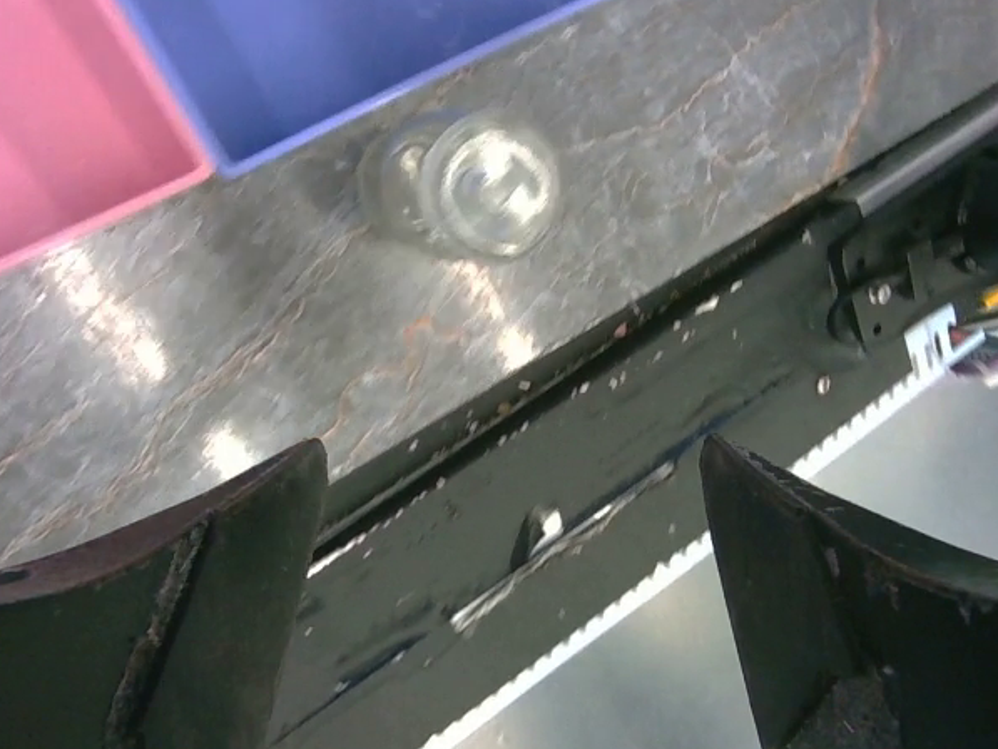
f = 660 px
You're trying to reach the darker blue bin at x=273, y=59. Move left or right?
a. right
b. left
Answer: b
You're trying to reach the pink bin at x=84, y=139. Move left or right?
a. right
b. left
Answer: b
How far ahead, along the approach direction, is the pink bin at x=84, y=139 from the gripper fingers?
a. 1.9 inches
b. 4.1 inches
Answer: b
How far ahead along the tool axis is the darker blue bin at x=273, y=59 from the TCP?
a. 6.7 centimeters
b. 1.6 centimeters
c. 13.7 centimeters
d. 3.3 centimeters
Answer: c
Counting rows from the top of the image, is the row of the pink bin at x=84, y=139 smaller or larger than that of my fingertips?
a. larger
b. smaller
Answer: b
